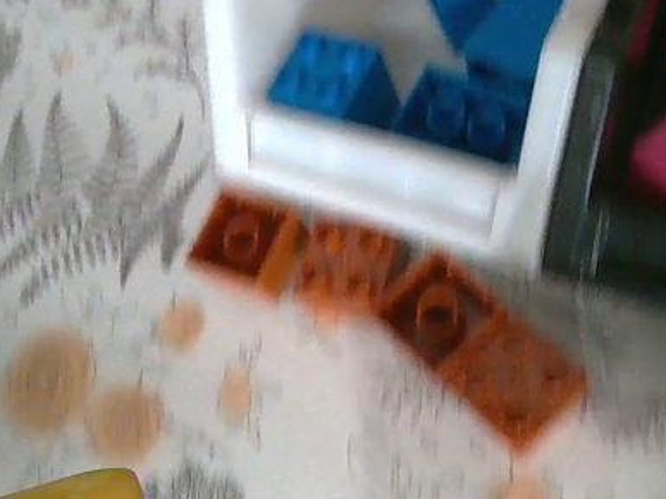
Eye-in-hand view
Could you tell me how far apart point <133, 334> and point <598, 126> really are? Use millimeters. -> 187
Which of these two is further from the camera: point <351, 222>, point <200, 49>? -> point <200, 49>
Camera-to-point <556, 415> range? Use millimeters. -> 187
Point <133, 334> — depth? Use millimeters. -> 268
Any idea how far point <351, 222> is from point <123, 496>? Use millimeters. -> 150
